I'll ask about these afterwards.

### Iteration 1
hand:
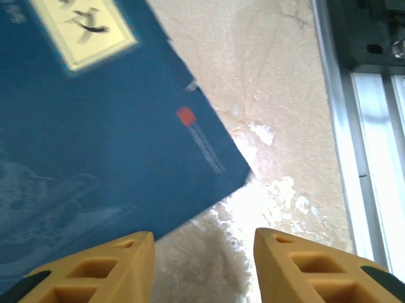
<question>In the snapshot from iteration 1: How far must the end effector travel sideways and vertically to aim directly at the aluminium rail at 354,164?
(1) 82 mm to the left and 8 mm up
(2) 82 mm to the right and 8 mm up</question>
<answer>2</answer>

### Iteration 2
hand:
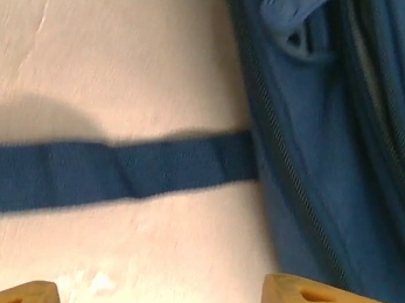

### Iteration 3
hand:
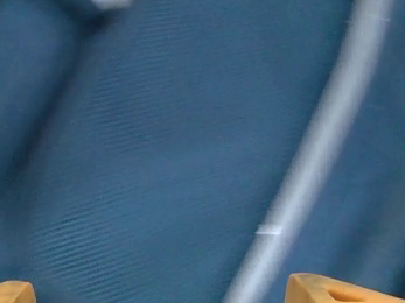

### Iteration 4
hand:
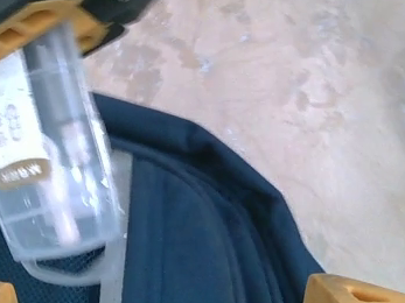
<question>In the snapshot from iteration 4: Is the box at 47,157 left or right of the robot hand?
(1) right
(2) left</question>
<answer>2</answer>
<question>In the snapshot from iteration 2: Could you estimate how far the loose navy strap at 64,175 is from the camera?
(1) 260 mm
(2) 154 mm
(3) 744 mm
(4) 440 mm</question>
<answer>2</answer>
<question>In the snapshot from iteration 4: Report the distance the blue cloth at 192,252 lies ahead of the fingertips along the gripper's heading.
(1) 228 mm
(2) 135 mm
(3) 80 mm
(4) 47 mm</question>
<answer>3</answer>
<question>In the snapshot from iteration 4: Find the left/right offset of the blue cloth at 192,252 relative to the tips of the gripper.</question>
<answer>15 mm to the right</answer>
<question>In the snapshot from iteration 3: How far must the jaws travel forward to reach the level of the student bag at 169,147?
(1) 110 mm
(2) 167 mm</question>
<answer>1</answer>
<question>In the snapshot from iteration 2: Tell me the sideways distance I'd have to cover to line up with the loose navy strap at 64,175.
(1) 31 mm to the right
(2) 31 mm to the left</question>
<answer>2</answer>
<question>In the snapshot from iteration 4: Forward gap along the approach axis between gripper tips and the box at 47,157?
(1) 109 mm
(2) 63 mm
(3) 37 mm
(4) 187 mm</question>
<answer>2</answer>
